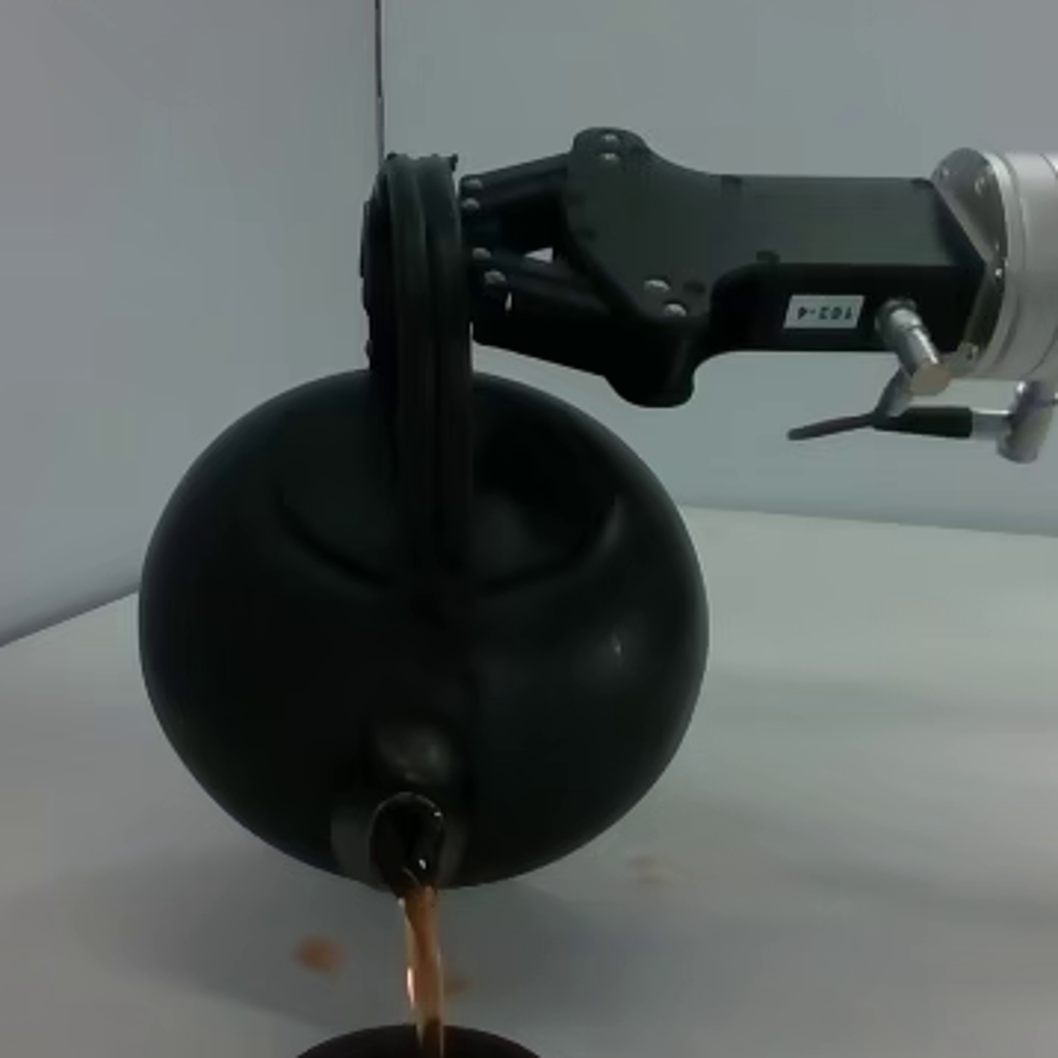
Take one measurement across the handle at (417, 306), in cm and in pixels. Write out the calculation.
Physical span ≈ 8.4 cm
Endpoints: (411, 157), (430, 576)
Span in the image = √((430 - 411)² + (576 - 157)²) = 419 px
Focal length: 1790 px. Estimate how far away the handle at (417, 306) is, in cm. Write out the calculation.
Distance from the camera = focal length · physical span / span in the image = 1790 · 8.4 / 419 = 35.9 cm
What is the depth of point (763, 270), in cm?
39.2
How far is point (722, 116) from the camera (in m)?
0.845
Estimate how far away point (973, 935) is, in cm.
42.6
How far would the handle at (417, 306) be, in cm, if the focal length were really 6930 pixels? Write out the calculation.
Distance from the camera = focal length · physical span / span in the image = 6930 · 8.4 / 419 = 138.9 cm
